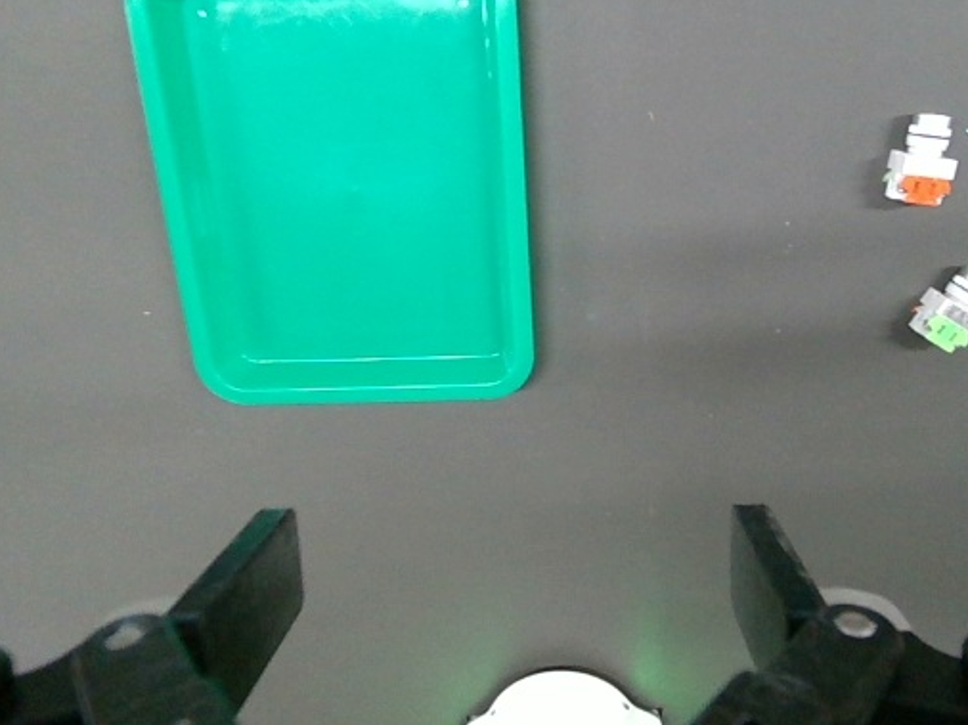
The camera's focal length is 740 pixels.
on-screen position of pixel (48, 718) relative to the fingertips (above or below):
below
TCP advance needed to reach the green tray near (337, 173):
40.0 centimetres
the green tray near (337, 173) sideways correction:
16.0 centimetres to the left
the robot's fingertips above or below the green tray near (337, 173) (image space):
below
